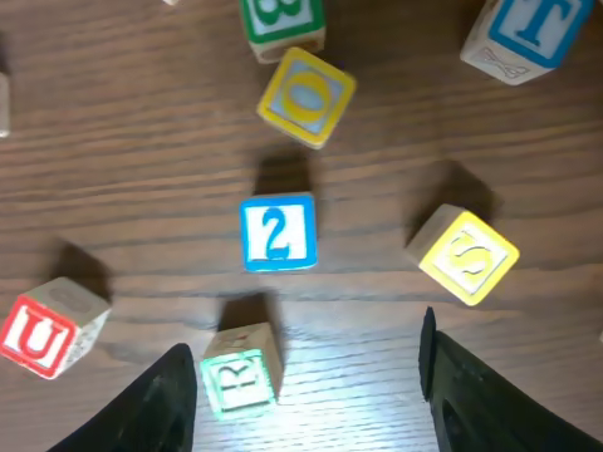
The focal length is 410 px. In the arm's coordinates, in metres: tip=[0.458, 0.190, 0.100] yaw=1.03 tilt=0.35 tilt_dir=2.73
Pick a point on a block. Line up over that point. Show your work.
Block: at (308, 94)
Spot straight below the gripper: (311, 279)
Offset right in the image ≈ 0.000 m
Offset up in the image ≈ 0.080 m
Image right, in the arm's axes = (cos(yaw), sin(yaw)) = (cos(1.03), sin(1.03)) = (0.515, 0.857)
Image up, in the arm's axes = (-sin(yaw), cos(yaw)) = (-0.857, 0.515)
Move = offset right × image right + offset up × image up = 0.000 × (0.515, 0.857) + 0.080 × (-0.857, 0.515) = (-0.069, 0.041) m
Target = tip + move = (0.458, 0.190) + (-0.069, 0.041) = (0.389, 0.231) m
Distance to move = √((-0.069)² + 0.041²) = 0.080 m
Lined up to begin with (within 0.02 m)? 0.080 ≥ 0.02, so no
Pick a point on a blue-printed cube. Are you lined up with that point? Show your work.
Blue-printed cube: at (277, 217)
Spot straight below the gripper: (311, 279)
Offset right in the image ≈ -0.013 m
Offset up in the image ≈ 0.032 m
Image right, in the arm's axes = (cos(yaw), sin(yaw)) = (cos(1.03), sin(1.03)) = (0.515, 0.857)
Image up, in the arm's axes = (-sin(yaw), cos(yaw)) = (-0.857, 0.515)
Move = offset right × image right + offset up × image up = -0.013 × (0.515, 0.857) + 0.032 × (-0.857, 0.515) = (-0.034, 0.005) m
Target = tip + move = (0.458, 0.190) + (-0.034, 0.005) = (0.424, 0.195) m
Distance to move = √((-0.034)² + 0.005²) = 0.034 m
Lined up (within 0.02 m)? 0.034 ≥ 0.02, so no
